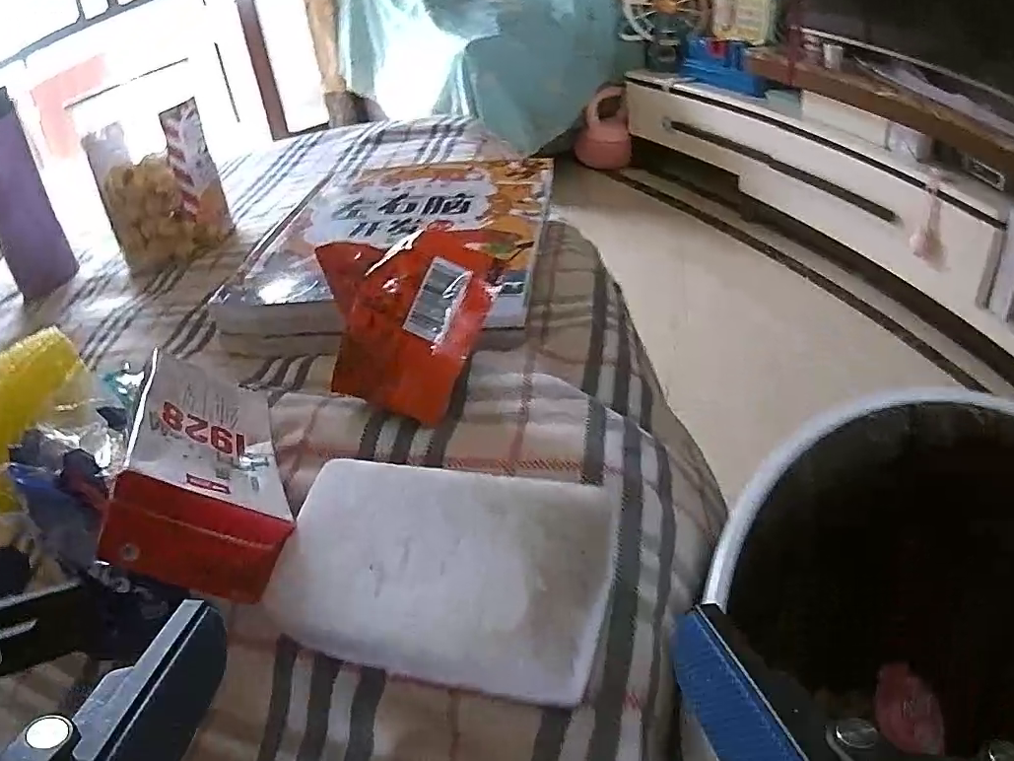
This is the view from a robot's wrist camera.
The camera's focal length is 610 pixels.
the white foam block real width	51 millimeters
closer one (the round bin, the book at column 276, row 298)	the round bin
